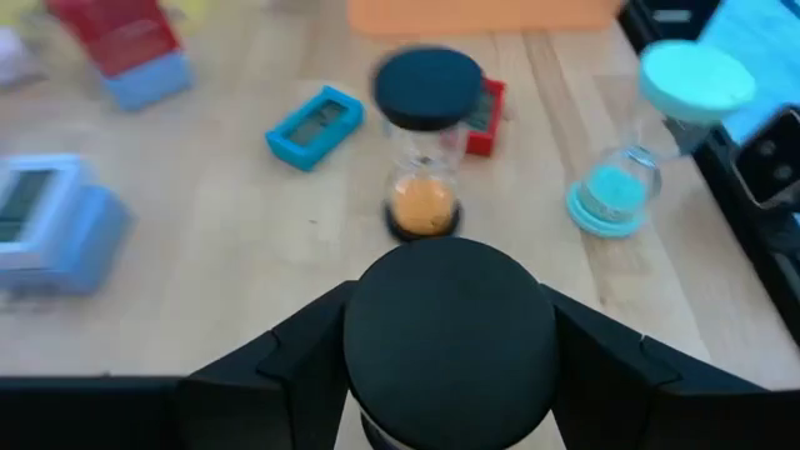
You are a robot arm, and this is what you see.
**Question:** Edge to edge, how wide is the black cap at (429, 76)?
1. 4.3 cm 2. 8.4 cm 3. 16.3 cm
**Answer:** 1. 4.3 cm

